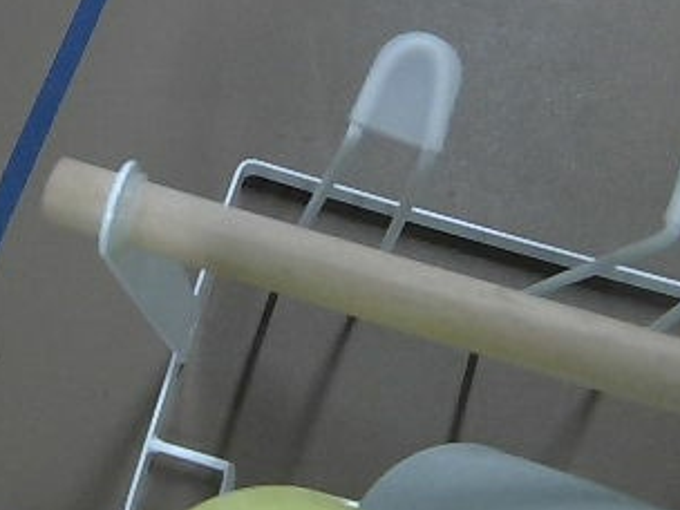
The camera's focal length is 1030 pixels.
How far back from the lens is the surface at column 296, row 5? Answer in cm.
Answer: 40.0 cm
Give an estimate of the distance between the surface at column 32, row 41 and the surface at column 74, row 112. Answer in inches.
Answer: 1.4 in
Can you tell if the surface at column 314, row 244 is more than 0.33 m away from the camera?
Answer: No
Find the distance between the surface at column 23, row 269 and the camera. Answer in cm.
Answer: 37.0 cm
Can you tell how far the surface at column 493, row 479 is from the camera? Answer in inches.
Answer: 9.7 in
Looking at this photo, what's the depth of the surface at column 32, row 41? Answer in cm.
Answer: 39.2 cm
